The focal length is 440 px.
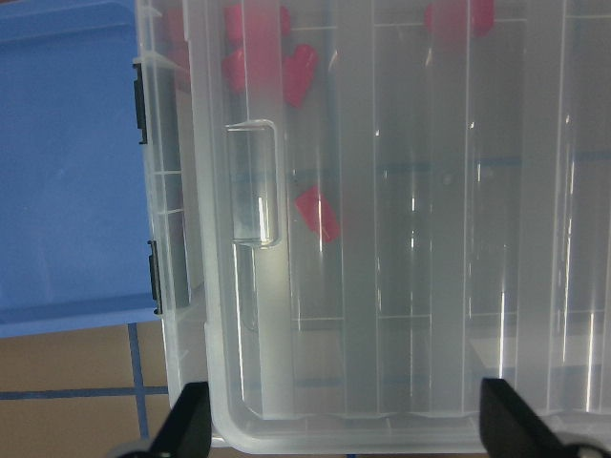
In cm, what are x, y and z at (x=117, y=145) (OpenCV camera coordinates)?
(-20.1, -8.7, 46.2)

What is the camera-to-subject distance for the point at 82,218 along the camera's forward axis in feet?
1.55

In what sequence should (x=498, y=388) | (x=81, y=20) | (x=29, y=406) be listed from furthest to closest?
(x=29, y=406) → (x=81, y=20) → (x=498, y=388)

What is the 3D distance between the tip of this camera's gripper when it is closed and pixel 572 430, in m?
0.18

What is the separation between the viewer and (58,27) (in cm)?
44.3

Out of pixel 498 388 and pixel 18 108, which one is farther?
pixel 18 108

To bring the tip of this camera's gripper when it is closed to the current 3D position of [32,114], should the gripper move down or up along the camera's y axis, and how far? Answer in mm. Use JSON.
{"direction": "up", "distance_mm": 177}

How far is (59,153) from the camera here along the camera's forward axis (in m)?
0.47

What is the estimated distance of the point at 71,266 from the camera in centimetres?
48.2

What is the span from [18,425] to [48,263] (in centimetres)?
20.0

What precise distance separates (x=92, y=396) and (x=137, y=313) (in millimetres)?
129

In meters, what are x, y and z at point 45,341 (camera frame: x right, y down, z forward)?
(-0.296, 0.127, 0.494)

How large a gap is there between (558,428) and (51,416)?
520 millimetres

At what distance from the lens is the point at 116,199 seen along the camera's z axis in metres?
0.47

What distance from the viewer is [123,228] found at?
0.47m

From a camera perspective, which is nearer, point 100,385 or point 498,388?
point 498,388

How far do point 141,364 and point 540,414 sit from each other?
1.320 feet

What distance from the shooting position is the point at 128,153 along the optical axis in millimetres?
463

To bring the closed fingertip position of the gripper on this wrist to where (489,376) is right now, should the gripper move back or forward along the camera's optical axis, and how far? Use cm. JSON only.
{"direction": "forward", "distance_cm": 10.1}

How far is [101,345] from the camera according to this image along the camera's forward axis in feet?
1.62

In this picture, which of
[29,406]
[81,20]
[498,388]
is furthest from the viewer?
[29,406]

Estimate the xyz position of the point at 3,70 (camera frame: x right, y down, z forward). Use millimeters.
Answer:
(-316, -163, 453)

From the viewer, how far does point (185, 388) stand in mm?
137

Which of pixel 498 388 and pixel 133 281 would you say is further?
pixel 133 281

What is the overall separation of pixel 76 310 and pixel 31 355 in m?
0.08

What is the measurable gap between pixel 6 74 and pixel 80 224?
0.17 metres

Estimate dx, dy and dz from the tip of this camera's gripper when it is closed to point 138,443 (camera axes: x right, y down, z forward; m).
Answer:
(-0.207, 0.188, 0.343)
